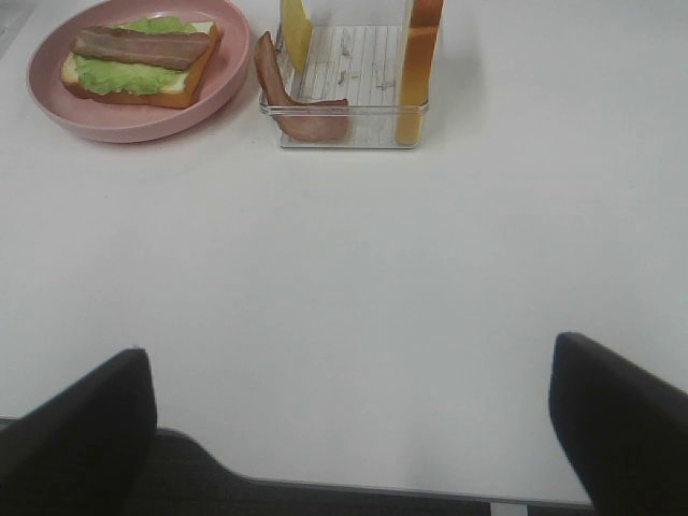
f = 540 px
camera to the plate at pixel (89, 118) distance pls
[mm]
478 mm, roughly.
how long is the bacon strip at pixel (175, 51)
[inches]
About 5.0 in, I think.
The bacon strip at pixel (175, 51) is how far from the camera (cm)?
The depth is 49.5 cm.
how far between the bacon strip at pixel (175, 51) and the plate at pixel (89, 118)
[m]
About 0.098 m apart.
